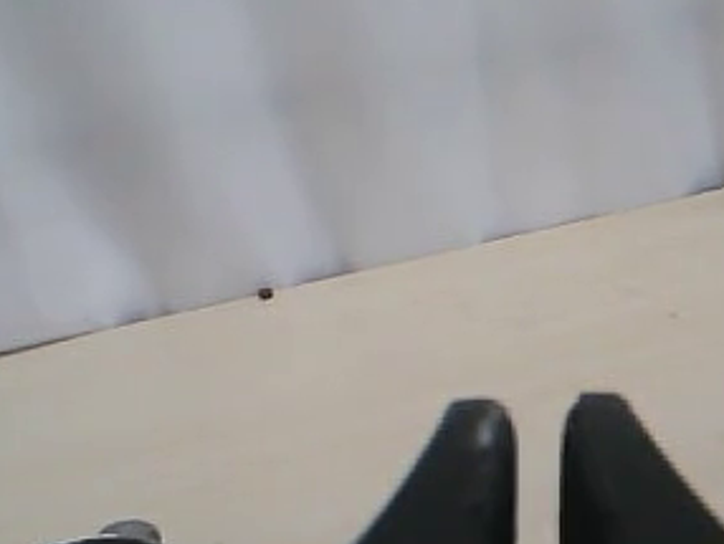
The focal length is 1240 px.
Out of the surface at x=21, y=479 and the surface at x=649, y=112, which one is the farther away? the surface at x=649, y=112
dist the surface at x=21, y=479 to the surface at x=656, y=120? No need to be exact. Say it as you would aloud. sixteen inches
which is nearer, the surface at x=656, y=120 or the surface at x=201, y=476 the surface at x=201, y=476
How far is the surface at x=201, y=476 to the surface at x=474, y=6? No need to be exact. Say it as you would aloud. eleven inches
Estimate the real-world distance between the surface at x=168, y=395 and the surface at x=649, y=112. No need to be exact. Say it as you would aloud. thirteen inches
